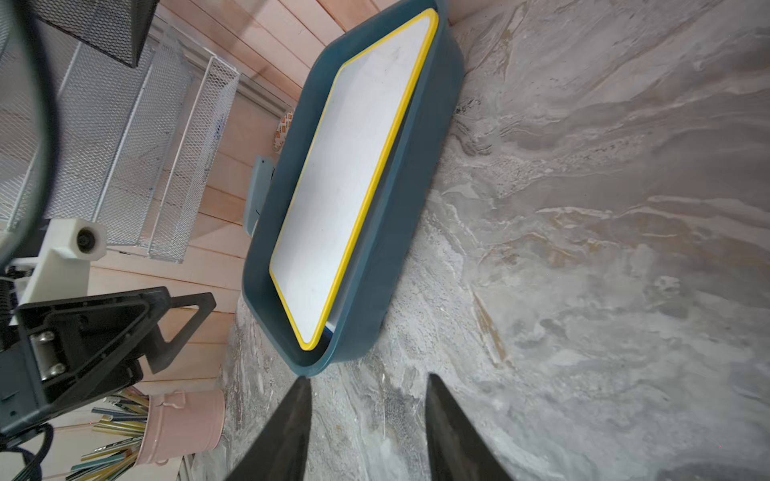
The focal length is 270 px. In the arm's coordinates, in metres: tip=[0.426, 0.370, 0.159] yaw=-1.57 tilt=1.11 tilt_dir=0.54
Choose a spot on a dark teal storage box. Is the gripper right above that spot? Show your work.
Dark teal storage box: pixel (370, 279)
Going straight down, the gripper lands at: (371, 390)
Gap right in the image ≈ -0.083 m
Gap up in the image ≈ 0.069 m
Image right, in the arm's axes = (cos(yaw), sin(yaw)) = (cos(-1.57), sin(-1.57)) = (0.001, -1.000)
Image up, in the arm's axes = (-sin(yaw), cos(yaw)) = (1.000, 0.001)
Move = gap right × image right + gap up × image up = -0.083 × (0.001, -1.000) + 0.069 × (1.000, 0.001) = (0.069, 0.083) m
Goal = tip + move = (0.426, 0.370) + (0.069, 0.083) = (0.495, 0.453) m
Length of the move = √(0.069² + 0.083²) = 0.108 m
Lined up (within 0.02 m)? 0.108 ≥ 0.02, so no
